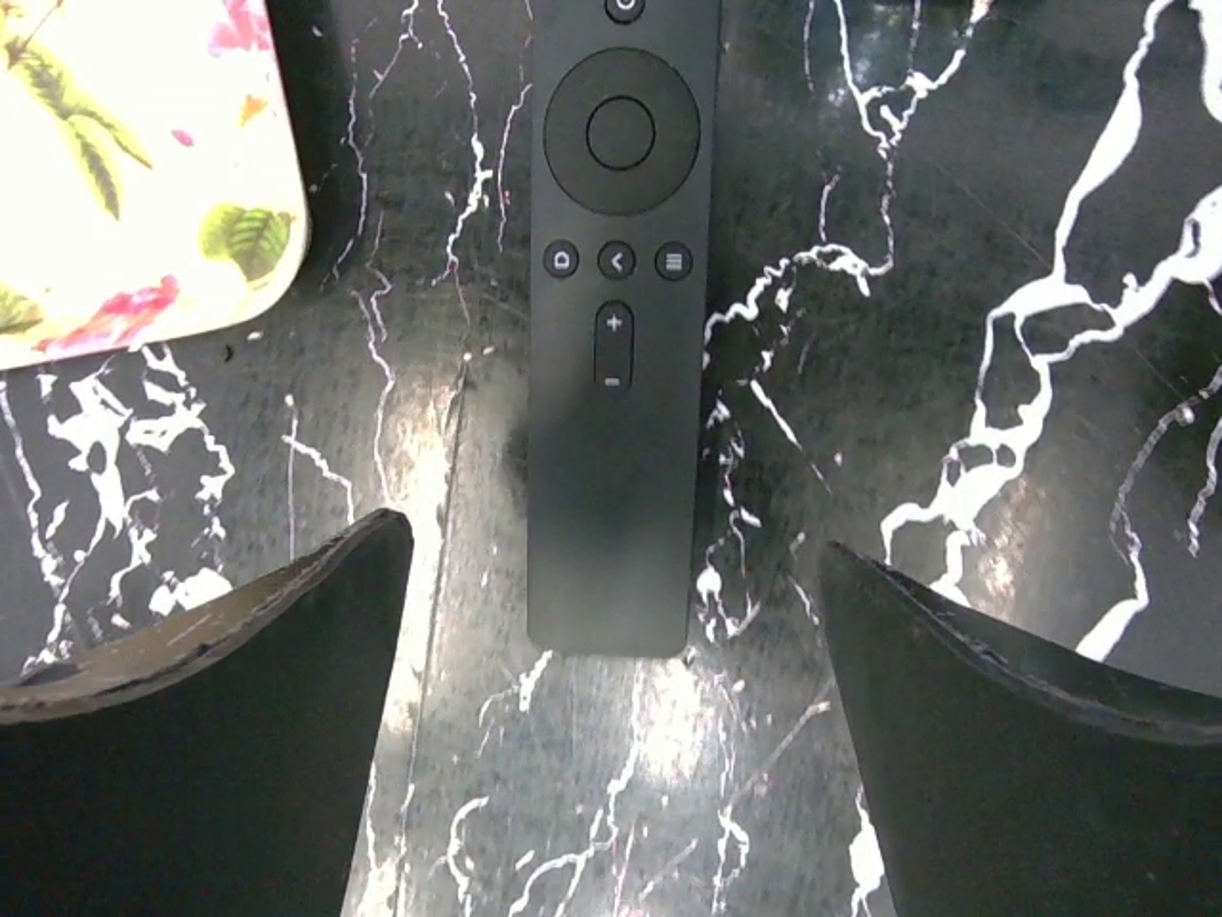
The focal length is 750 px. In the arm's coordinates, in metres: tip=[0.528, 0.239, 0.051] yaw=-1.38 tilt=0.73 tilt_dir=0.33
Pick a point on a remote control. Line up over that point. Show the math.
Remote control: pixel (625, 67)
Where the gripper would land: (623, 537)
Error right in the picture ≈ 0.002 m
Error up in the picture ≈ 0.099 m
Picture right, in the arm's axes = (cos(yaw), sin(yaw)) = (cos(-1.38), sin(-1.38)) = (0.190, -0.982)
Picture up, in the arm's axes = (-sin(yaw), cos(yaw)) = (0.982, 0.190)
Move = error right × picture right + error up × picture up = 0.002 × (0.190, -0.982) + 0.099 × (0.982, 0.190) = (0.098, 0.017) m
Target = tip + move = (0.528, 0.239) + (0.098, 0.017) = (0.626, 0.256) m
Length of the move = √(0.098² + 0.017²) = 0.099 m
Lined up before moving (within 0.02 m)? 0.099 ≥ 0.02, so no
